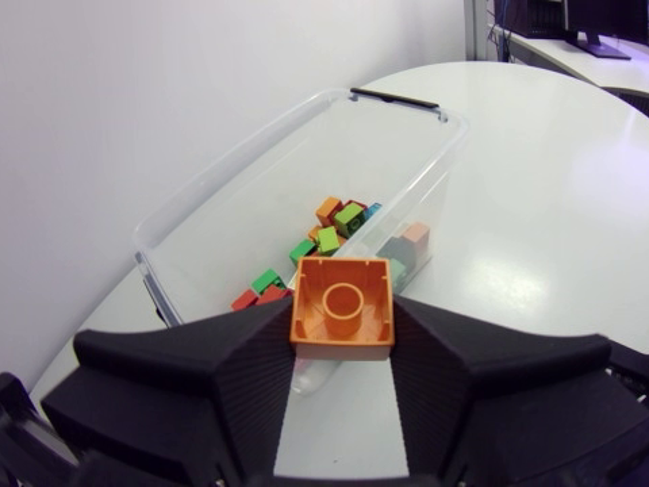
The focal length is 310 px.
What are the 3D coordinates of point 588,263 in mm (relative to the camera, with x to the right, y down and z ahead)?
(337, 33, 286)

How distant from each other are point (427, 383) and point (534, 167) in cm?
50.4

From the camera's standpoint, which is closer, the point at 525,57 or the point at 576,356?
the point at 576,356

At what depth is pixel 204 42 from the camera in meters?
0.42

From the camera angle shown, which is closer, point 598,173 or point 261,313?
point 261,313

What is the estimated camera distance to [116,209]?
43.4 cm

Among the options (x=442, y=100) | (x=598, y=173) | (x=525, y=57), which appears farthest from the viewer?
(x=525, y=57)

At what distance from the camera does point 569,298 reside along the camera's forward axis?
0.890ft

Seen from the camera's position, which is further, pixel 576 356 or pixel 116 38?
pixel 116 38

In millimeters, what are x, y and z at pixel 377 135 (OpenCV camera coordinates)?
(59, -120, 324)

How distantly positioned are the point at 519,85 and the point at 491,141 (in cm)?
31.6

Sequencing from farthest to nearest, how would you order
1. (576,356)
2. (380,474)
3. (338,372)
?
(338,372), (380,474), (576,356)

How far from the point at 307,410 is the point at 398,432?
0.09 metres

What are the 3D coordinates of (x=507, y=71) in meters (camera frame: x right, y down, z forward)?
(0.524, -0.489, 0.662)

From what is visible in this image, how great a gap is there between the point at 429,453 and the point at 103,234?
55.4cm

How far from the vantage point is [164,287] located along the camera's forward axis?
21.7cm

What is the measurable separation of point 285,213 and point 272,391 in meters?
0.29

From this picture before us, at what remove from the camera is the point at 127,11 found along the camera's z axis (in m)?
0.29

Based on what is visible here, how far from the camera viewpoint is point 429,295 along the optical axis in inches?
13.03

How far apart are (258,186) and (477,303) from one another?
10.75 inches

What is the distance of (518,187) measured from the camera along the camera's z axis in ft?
1.30

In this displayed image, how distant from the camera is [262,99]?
22.30 inches

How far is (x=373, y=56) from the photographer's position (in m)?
0.74
